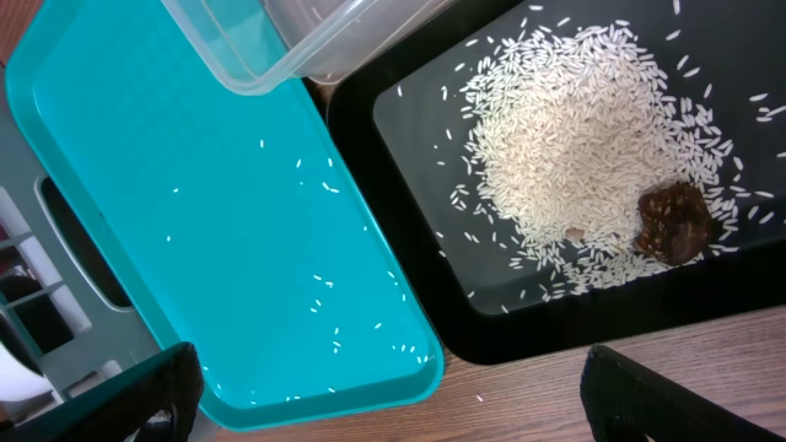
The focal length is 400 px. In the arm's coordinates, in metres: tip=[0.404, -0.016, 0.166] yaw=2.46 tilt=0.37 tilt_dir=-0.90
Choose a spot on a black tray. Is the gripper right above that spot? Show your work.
Black tray: at (721, 287)
Spot straight below the gripper: (489, 188)
Error right in the image ≈ 0.125 m
Error up in the image ≈ -0.040 m
Image right, in the arm's axes = (cos(yaw), sin(yaw)) = (cos(2.46), sin(2.46)) = (-0.777, 0.630)
Image up, in the arm's axes = (-sin(yaw), cos(yaw)) = (-0.630, -0.777)
Move = error right · image right + error up · image up = 0.125 · (-0.777, 0.630) + (-0.040) · (-0.630, -0.777) = (-0.072, 0.110) m
Target = tip + move = (0.404, -0.016) + (-0.072, 0.110) = (0.332, 0.094) m
Length of the move = √((-0.072)² + 0.110²) = 0.131 m
Lined up (within 0.02 m)? 0.131 ≥ 0.02, so no
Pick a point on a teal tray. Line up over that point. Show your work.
Teal tray: at (216, 222)
Spot straight below the gripper: (489, 188)
Error right in the image ≈ -0.224 m
Error up in the image ≈ -0.054 m
Image right, in the arm's axes = (cos(yaw), sin(yaw)) = (cos(2.46), sin(2.46)) = (-0.777, 0.630)
Image up, in the arm's axes = (-sin(yaw), cos(yaw)) = (-0.630, -0.777)
Move = error right · image right + error up · image up = -0.224 · (-0.777, 0.630) + (-0.054) · (-0.630, -0.777) = (0.208, -0.099) m
Target = tip + move = (0.404, -0.016) + (0.208, -0.099) = (0.612, -0.115) m
Length of the move = √(0.208² + (-0.099)²) = 0.230 m
Lined up before the move (within 0.02 m)? 0.230 ≥ 0.02, so no
